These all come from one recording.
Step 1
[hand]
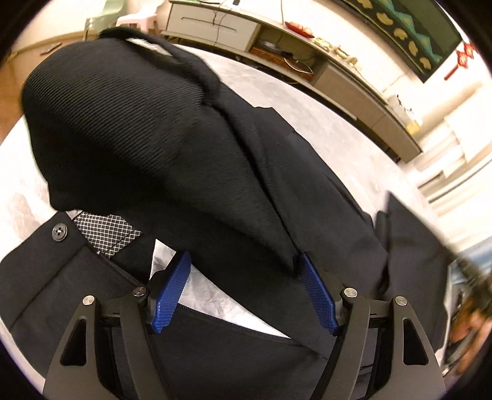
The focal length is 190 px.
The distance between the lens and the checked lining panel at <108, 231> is 11 centimetres.
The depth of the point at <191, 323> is 10 centimetres.
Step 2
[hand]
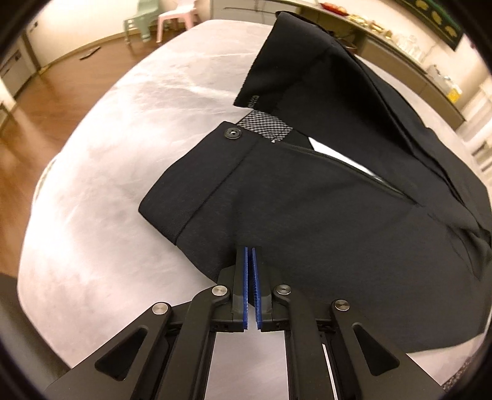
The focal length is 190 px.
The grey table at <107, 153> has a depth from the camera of 16 centimetres.
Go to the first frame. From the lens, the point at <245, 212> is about 11 centimetres away.
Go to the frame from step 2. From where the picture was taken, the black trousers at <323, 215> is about 13 centimetres away.
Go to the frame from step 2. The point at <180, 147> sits 17 centimetres from the camera.
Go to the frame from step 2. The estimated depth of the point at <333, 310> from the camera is 6 centimetres.
